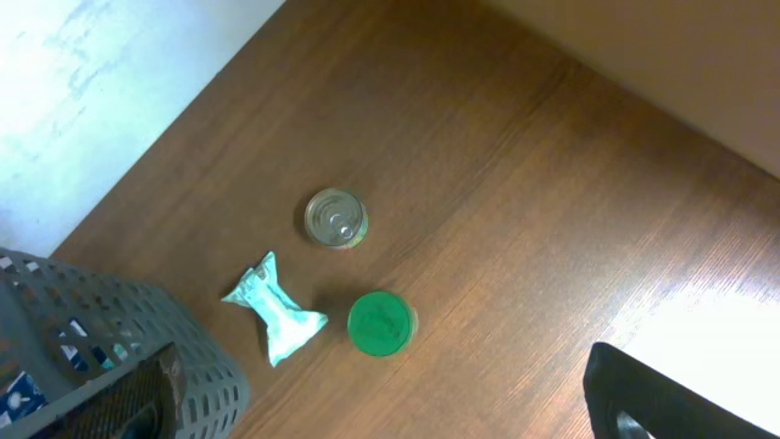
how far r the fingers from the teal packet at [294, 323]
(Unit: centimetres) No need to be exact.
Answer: ~40 centimetres
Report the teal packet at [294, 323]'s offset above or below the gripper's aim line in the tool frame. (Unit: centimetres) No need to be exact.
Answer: down 24 centimetres
